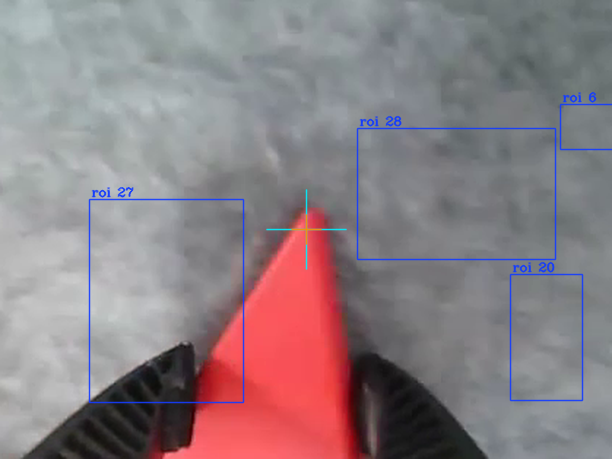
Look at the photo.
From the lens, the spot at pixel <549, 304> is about 11.6 centimeters away.
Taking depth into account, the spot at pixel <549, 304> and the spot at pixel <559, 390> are 1.7 centimeters apart.
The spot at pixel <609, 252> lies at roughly 11.4 centimeters from the camera.
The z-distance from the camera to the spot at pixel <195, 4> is 10.4 centimeters.
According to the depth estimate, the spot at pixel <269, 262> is 11.5 centimeters from the camera.
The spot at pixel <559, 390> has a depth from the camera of 12.1 centimeters.
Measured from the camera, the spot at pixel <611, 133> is 10.9 centimeters away.
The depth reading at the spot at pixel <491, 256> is 11.4 centimeters.
